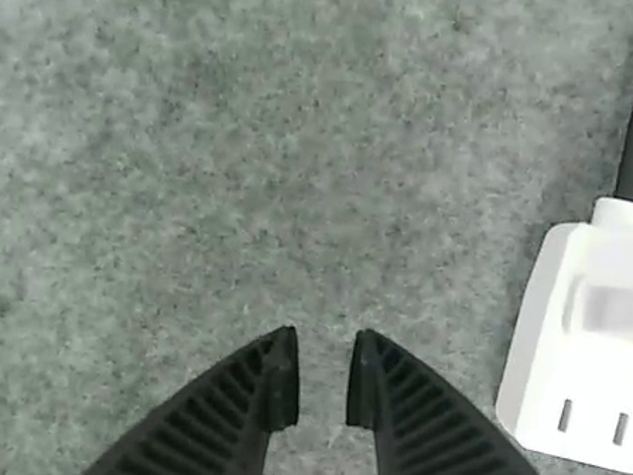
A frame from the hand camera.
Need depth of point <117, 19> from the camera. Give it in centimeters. 15.2
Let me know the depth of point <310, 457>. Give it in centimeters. 15.7
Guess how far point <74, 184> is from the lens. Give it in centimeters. 15.4
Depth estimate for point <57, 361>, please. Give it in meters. 0.156
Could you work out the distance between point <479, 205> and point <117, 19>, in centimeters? 9.6
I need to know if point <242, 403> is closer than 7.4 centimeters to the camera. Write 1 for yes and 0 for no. 0
